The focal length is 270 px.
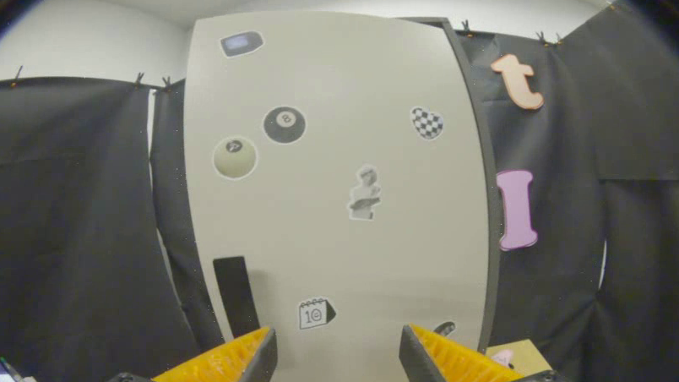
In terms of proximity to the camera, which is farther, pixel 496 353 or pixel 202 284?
pixel 202 284

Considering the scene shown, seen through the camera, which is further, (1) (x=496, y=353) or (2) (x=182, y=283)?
(2) (x=182, y=283)

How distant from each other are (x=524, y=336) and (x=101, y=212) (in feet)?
5.867

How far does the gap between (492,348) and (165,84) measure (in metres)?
1.960

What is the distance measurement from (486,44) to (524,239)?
905 millimetres

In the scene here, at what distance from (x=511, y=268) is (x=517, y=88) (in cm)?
78.4

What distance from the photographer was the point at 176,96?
41.90 inches

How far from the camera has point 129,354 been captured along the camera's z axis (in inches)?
24.88

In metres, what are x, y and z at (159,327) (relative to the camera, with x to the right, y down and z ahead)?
(-0.759, 0.626, 0.805)

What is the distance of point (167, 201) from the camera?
1021 mm

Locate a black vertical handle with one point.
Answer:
[236,295]

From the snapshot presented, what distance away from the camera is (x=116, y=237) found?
30.26 inches

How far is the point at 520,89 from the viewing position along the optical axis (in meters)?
0.806

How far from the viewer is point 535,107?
0.791m

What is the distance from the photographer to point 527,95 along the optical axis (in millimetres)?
798

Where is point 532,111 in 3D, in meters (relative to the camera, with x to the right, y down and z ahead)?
(0.731, -0.375, 0.796)

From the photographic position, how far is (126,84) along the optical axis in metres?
0.827

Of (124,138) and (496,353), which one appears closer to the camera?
(496,353)
